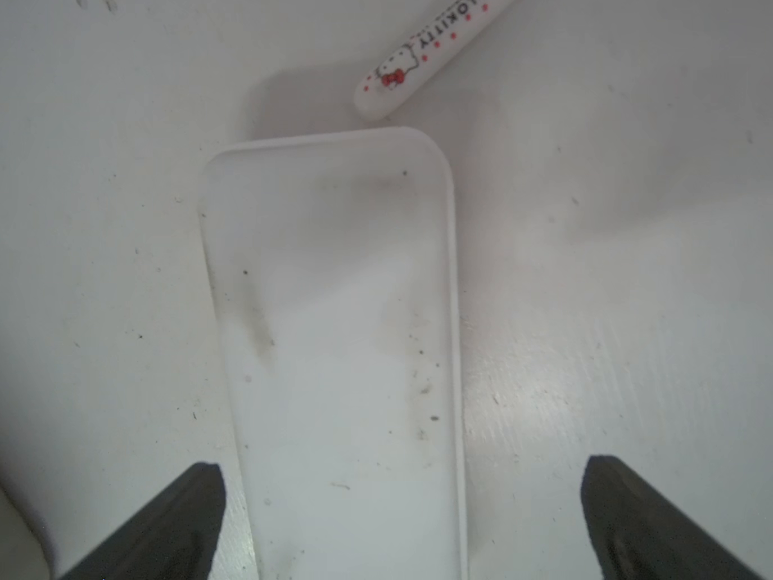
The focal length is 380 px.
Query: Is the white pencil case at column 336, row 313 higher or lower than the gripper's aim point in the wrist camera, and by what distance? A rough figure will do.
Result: 7 mm up
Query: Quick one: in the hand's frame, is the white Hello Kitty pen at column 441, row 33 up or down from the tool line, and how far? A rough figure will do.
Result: 93 mm up
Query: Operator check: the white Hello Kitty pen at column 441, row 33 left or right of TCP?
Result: right
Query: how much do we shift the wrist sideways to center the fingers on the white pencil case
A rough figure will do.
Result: 16 mm left
